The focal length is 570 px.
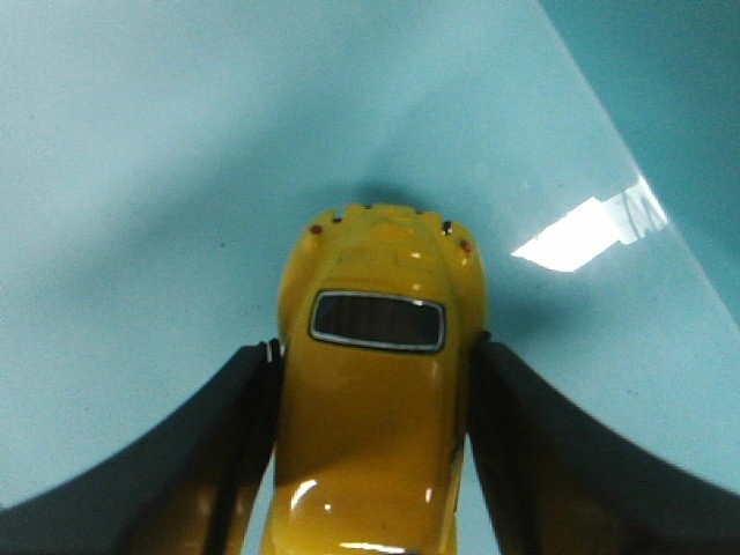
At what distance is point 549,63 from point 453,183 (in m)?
0.039

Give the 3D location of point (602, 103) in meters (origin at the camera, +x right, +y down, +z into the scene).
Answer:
(0.060, -0.038, 0.148)

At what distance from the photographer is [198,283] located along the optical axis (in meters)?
0.168

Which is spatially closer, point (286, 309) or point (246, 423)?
point (246, 423)

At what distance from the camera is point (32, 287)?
174 millimetres

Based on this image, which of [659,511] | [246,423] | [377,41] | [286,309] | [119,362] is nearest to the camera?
[659,511]

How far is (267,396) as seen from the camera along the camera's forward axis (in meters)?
0.114

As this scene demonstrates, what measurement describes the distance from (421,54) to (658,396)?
11.4cm

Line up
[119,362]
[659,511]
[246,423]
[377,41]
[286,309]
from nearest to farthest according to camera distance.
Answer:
[659,511]
[246,423]
[286,309]
[377,41]
[119,362]

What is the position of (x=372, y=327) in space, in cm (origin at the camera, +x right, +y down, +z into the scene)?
(0.0, 1.5, 10.9)

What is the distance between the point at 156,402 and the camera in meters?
0.176

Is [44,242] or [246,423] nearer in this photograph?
[246,423]

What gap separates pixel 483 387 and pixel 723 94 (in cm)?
7.2

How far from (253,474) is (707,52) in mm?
114

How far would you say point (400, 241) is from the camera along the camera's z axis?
12.0 cm

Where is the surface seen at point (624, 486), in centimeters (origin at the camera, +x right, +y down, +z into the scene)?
(3.0, 2.7, 6.7)

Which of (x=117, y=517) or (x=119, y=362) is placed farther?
(x=119, y=362)

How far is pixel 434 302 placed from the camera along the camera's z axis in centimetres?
11.2

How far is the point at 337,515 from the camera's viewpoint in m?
0.103

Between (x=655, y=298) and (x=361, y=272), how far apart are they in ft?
0.295

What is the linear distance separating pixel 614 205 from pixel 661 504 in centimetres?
10.3

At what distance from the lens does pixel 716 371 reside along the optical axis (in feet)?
0.516

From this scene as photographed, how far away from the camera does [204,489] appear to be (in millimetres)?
80
